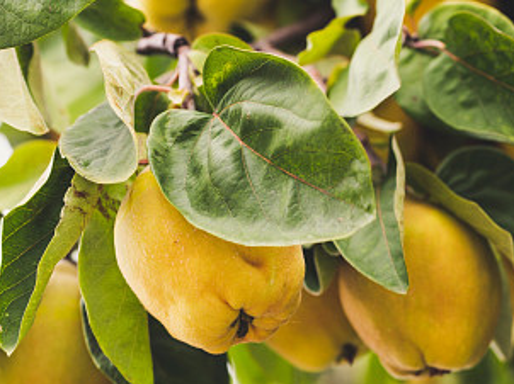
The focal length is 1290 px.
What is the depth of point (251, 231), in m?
0.461
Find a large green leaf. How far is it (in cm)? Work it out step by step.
Position in the image: (262, 157)
Edges: (167, 111), (371, 213)
Span in the image = sqrt((371 - 167)**2 + (213 - 111)**2) = 228 px
Real span ~ 8.5 cm
Distance = focal length * real span / span in the image = 1290 * 8.5 / 228 = 48.1 cm
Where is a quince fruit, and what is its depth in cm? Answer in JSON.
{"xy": [45, 379], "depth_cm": 58.8}
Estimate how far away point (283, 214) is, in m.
0.464
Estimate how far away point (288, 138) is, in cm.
47.6
